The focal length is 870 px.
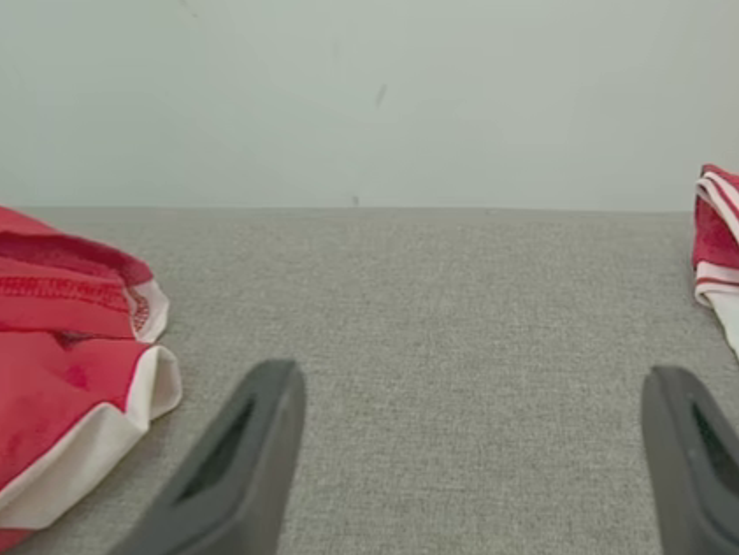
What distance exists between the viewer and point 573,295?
0.34 meters

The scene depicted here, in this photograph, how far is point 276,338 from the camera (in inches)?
12.74

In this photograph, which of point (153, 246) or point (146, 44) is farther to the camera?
point (146, 44)

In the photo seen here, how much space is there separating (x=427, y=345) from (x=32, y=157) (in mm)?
544

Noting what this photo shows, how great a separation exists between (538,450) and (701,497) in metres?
0.18

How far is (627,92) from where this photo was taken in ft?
2.13

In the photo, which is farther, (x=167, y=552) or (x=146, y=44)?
(x=146, y=44)

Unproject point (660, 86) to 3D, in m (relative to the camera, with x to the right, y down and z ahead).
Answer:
(0.224, -0.147, 0.643)

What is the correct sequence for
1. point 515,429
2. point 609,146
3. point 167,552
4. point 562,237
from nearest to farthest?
point 167,552
point 515,429
point 562,237
point 609,146

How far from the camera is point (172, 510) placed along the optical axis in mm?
87

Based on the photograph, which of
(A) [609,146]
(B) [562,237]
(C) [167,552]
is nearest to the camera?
(C) [167,552]

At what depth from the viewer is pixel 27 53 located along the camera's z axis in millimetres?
709

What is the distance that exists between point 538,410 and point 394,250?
13.6 cm

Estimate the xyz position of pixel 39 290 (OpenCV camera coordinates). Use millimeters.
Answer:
(-105, 4, 293)

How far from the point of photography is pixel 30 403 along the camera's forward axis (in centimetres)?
25.2

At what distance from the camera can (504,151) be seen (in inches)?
27.10

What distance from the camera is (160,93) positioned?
2.322ft

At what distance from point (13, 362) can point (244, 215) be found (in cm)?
19.3

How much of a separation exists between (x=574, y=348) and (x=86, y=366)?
0.533 feet

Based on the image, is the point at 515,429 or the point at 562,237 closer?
the point at 515,429

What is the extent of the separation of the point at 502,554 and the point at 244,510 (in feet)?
0.51

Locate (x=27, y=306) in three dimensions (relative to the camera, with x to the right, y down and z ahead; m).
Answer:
(-0.108, 0.009, 0.290)

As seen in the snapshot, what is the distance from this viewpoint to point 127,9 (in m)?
0.68
